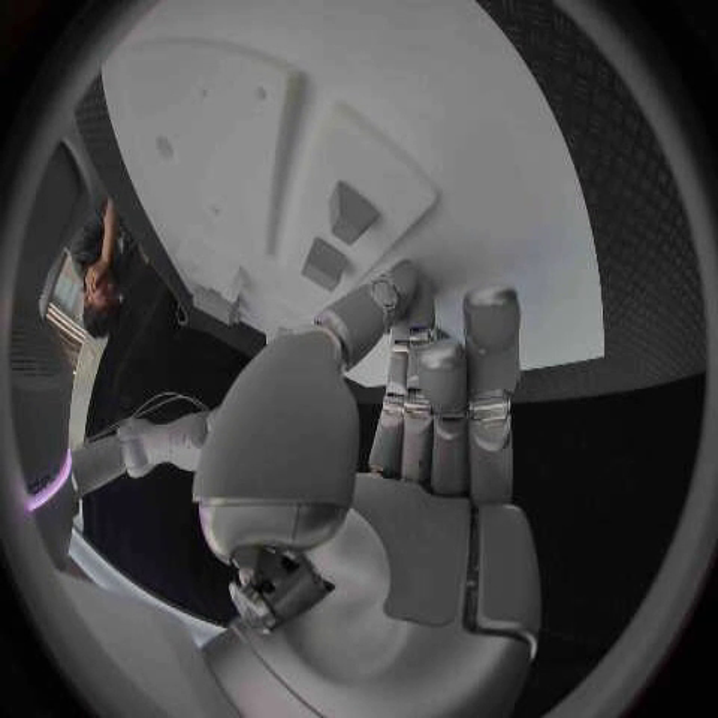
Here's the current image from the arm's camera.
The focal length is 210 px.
1. So how far away from us is the board @ (494,180) in this picture? Roughly is fine.
6cm
2. Find which of point (531,311) and point (293,314) lies farther from the camera.
point (293,314)
3. Between point (204,211) and point (187,253), which is at greater depth?
point (187,253)
4. Depth to point (485,228), please. Roughly is fine.
8cm
5. Please report the distance between the lens and point (220,172). Roughly is fine.
8cm
6. What depth would a depth sensor at the camera report for point (467,264)? Roughly is fine.
10cm
7. Could you work out the distance between the board @ (494,180) and point (531,311)? Roughly is fine.
8cm
